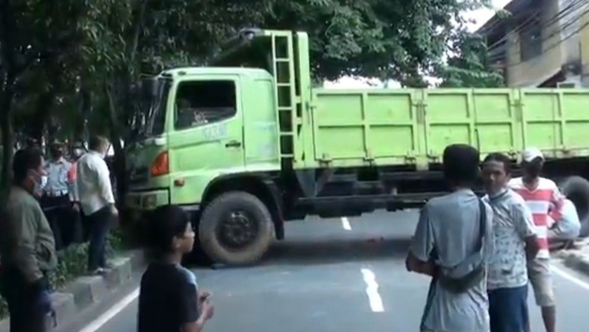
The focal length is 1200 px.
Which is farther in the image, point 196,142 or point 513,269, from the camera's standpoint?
point 196,142

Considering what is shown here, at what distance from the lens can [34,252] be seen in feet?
25.6

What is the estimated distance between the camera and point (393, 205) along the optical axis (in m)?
17.8

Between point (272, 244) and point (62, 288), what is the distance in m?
7.60

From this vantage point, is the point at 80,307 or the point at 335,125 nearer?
the point at 80,307

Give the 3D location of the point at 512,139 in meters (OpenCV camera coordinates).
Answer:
(3.26, -0.39, 18.02)

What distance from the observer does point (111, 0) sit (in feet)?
46.1

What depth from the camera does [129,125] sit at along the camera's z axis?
60.3ft

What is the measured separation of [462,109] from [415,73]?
10374mm

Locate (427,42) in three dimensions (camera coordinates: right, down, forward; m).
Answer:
(2.97, -2.76, 26.84)

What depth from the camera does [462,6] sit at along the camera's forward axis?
1097 inches

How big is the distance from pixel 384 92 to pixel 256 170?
218 cm

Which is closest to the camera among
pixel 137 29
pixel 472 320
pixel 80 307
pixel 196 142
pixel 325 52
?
pixel 472 320

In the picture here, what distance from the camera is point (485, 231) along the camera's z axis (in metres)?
6.08

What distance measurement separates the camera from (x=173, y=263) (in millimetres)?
5160

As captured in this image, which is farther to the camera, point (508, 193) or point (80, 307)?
point (80, 307)

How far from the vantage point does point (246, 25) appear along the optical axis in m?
20.8

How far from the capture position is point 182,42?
21016 mm

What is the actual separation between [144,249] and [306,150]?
1159cm

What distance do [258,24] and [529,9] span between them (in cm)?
1794

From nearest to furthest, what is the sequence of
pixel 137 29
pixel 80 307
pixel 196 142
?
pixel 80 307 < pixel 196 142 < pixel 137 29

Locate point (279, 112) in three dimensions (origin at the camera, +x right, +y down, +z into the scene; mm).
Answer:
(-217, -751, 16891)

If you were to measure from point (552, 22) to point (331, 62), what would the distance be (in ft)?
31.9
